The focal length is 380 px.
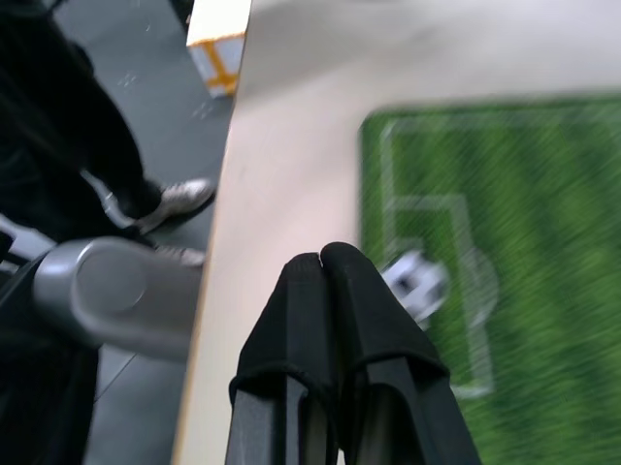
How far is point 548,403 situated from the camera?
0.397 ft

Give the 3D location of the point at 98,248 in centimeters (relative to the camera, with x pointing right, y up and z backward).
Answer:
(-18.4, -1.5, -33.8)

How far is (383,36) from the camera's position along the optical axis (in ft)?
0.751

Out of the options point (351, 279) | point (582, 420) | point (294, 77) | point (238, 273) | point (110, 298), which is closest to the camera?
point (351, 279)

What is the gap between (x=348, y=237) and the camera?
16.1cm

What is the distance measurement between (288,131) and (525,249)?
0.124 meters

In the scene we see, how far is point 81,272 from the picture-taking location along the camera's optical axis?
0.320 meters

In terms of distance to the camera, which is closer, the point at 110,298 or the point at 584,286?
the point at 584,286

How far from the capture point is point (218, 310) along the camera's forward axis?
15.5cm

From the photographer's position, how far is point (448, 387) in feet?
0.197

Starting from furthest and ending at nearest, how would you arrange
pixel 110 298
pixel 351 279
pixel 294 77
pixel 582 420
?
pixel 110 298, pixel 294 77, pixel 582 420, pixel 351 279

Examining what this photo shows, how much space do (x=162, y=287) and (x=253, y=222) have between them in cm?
24.8

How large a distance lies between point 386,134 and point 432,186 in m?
0.037

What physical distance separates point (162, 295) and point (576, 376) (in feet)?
1.137

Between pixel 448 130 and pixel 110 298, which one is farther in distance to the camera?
pixel 110 298

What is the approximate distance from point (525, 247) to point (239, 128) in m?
0.149

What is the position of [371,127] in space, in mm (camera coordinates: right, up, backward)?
(33, 52, -190)

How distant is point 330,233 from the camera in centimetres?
16.4

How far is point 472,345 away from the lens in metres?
0.133

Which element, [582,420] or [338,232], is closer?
[582,420]

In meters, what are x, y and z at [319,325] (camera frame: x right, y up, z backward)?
(0.002, -0.016, -0.066)

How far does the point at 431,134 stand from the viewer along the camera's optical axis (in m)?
0.181

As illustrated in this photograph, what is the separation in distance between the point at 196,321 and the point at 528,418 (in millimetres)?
122
